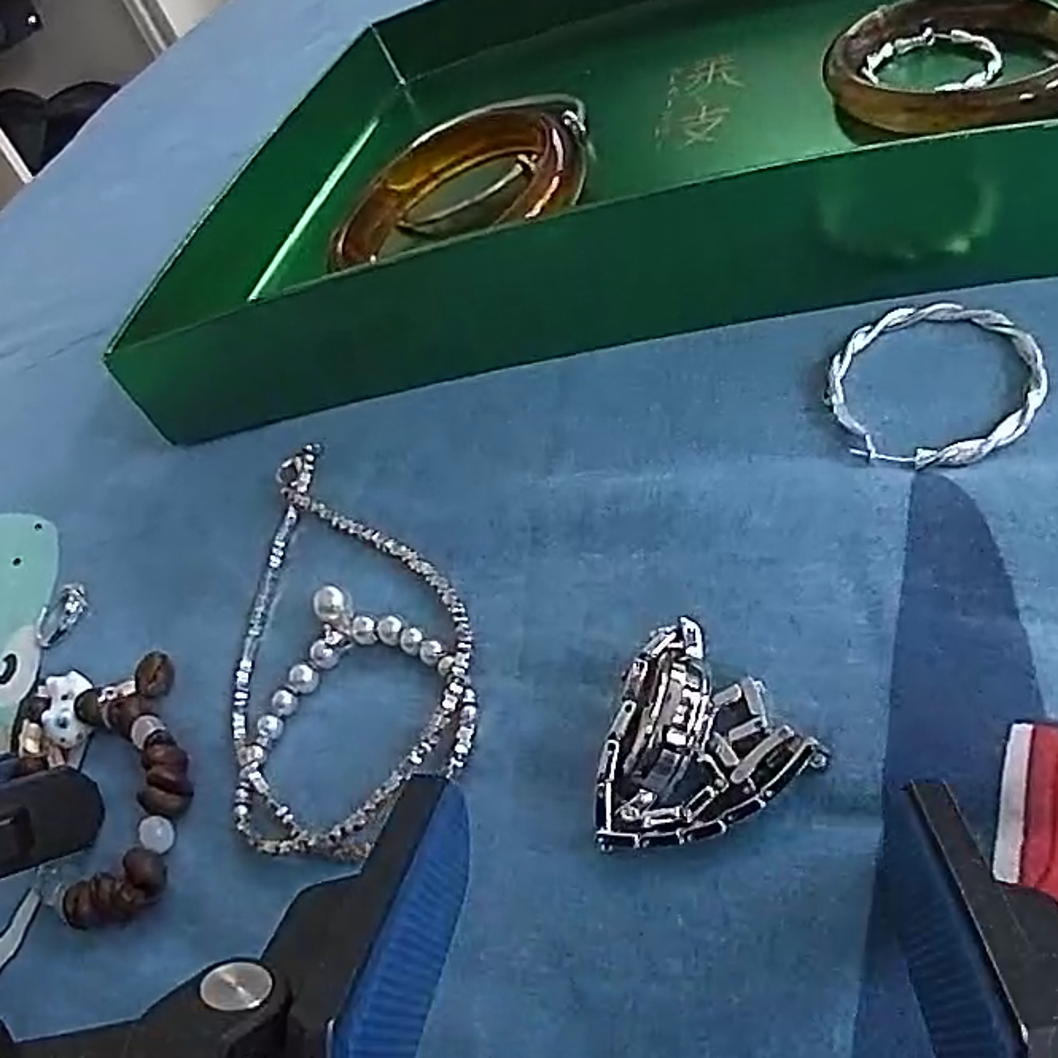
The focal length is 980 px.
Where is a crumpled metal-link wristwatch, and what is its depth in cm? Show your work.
Location: (694, 756)
Edge pixels: (595, 843), (757, 681)
Apparent size = √((757 − 595)² + (843 − 681)²) = 229 px
Physical size ≈ 3.3 cm
Distance = focal length × physical size ÷ apparent size = 980 × 3.3 ÷ 229 = 14.1 cm
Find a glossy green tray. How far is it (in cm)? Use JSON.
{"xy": [750, 287], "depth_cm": 19.2}
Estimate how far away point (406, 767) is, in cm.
15.6
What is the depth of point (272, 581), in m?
0.201
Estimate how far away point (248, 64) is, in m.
0.561
